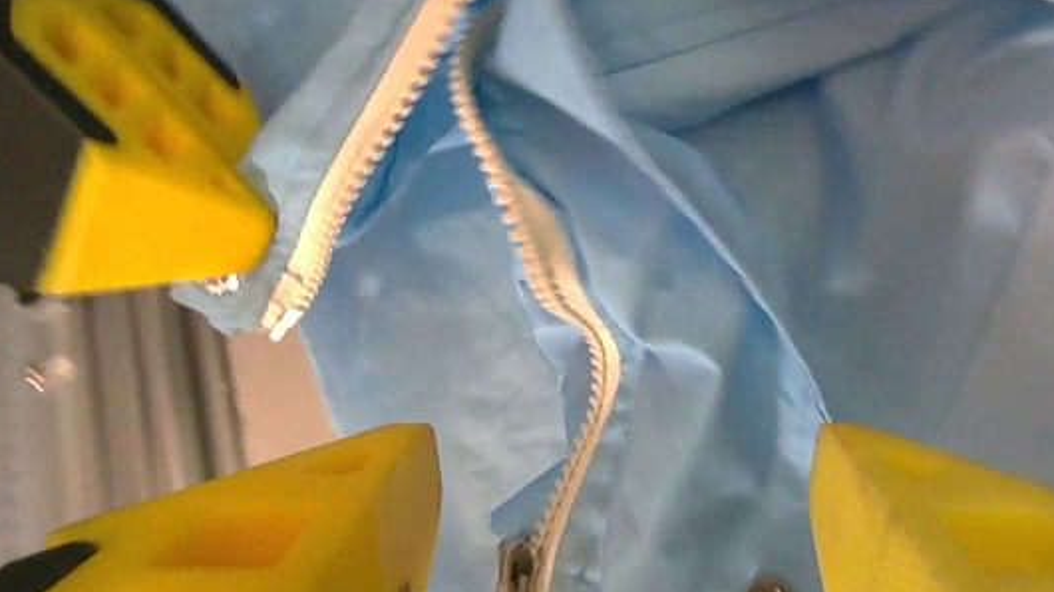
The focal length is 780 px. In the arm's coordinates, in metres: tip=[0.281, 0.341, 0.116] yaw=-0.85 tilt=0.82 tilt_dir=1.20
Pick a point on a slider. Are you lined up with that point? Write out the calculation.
Slider: pixel (516, 575)
Spot straight below the gripper: (800, 425)
Gap right in the picture ~ -0.064 m
Gap up in the picture ~ -0.035 m
Picture right, in the arm's axes = (cos(yaw), sin(yaw)) = (cos(-0.85), sin(-0.85)) = (0.660, -0.751)
Picture up, in the arm's axes = (-sin(yaw), cos(yaw)) = (0.751, 0.660)
Move = gap right * picture right + gap up * picture up = -0.064 * (0.660, -0.751) + (-0.035) * (0.751, 0.660) = (-0.069, 0.025) m
Goal = tip + move = (0.281, 0.341) + (-0.069, 0.025) = (0.212, 0.366) m
Distance to move = sqrt((-0.069)**2 + 0.025**2) = 0.073 m
Lined up (within 0.02 m)? 0.073 >= 0.02, so no
